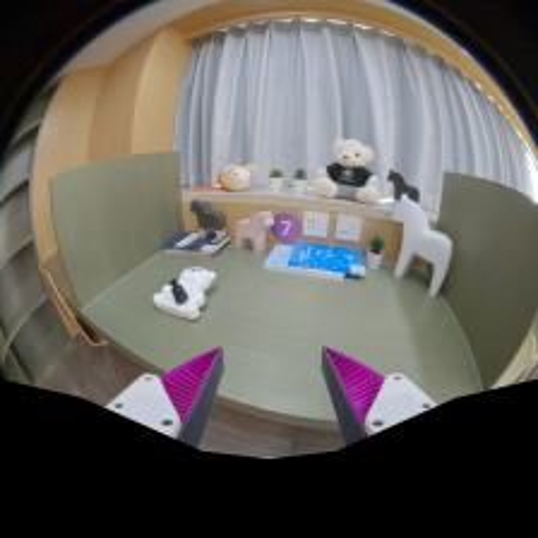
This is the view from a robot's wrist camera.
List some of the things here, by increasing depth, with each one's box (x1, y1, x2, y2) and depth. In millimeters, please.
- white teddy bear: [154, 267, 216, 319], 419 mm
- white horse figurine: [394, 195, 452, 295], 507 mm
- black horse figurine: [387, 171, 420, 202], 631 mm
- small potted plant: [367, 235, 384, 269], 640 mm
- blue book: [288, 243, 365, 276], 641 mm
- white teddy bear: [312, 139, 379, 204], 682 mm
- white wall socket: [336, 214, 363, 243], 683 mm
- pink horse figurine: [235, 211, 274, 252], 714 mm
- white wall socket: [303, 211, 329, 238], 716 mm
- small potted plant: [293, 168, 307, 195], 747 mm
- black horse figurine: [190, 199, 228, 240], 752 mm
- purple round sign: [271, 214, 303, 243], 753 mm
- dark blue book: [163, 233, 231, 255], 754 mm
- orange and white plush toy: [219, 166, 257, 192], 776 mm
- small potted plant: [269, 168, 283, 192], 813 mm

